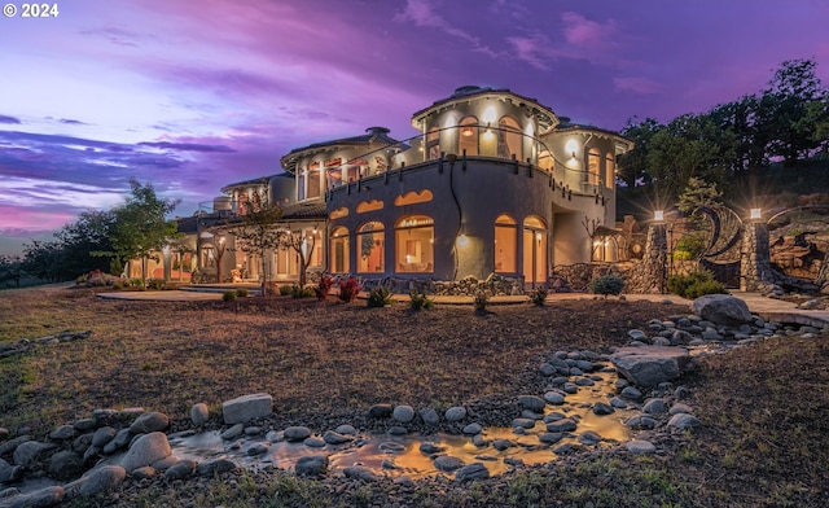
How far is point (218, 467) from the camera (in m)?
3.81
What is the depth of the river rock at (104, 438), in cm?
471.1
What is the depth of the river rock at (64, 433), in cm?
485.2
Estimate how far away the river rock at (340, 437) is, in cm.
458.2
